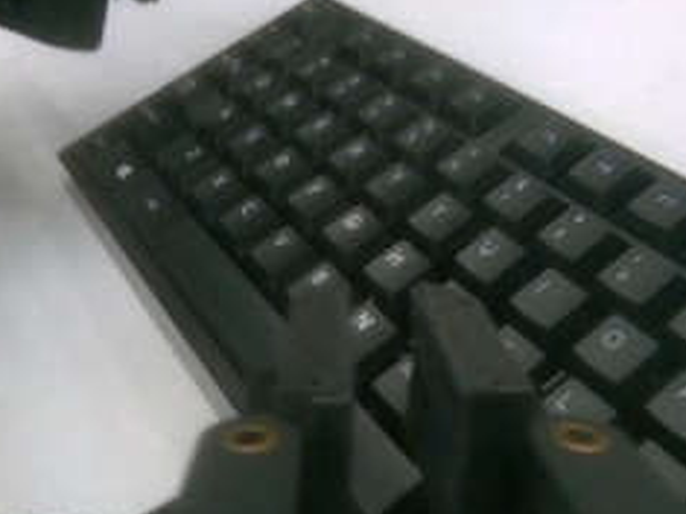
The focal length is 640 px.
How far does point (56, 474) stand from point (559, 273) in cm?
14.3

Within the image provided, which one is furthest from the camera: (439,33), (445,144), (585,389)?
(439,33)

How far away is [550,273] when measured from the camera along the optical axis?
15.4 cm

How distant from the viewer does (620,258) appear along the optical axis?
6.02 inches

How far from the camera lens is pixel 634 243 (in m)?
0.16

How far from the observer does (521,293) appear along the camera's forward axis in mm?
152

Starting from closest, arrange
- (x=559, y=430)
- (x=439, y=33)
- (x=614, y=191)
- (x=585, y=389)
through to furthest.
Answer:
(x=559, y=430), (x=585, y=389), (x=614, y=191), (x=439, y=33)

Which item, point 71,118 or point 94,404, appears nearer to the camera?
point 94,404

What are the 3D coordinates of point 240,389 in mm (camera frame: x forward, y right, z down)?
(156, -25, 33)

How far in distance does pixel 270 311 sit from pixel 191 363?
0.109 feet

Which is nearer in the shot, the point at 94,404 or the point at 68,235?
the point at 94,404

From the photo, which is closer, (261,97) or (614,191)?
(614,191)

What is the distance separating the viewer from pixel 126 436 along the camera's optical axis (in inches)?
6.71

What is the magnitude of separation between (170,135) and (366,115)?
0.07 m

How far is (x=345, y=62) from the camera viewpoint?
0.24 meters

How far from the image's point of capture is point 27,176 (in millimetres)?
257

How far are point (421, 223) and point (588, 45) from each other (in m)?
0.12

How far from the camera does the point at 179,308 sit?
179 millimetres

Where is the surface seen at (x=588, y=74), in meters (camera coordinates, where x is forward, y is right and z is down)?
(0.235, 0.088, -0.066)

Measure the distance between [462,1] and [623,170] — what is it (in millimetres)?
144

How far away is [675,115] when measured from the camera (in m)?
0.21

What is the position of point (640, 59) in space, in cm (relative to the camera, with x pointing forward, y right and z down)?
(23.6, 10.7, -7.1)
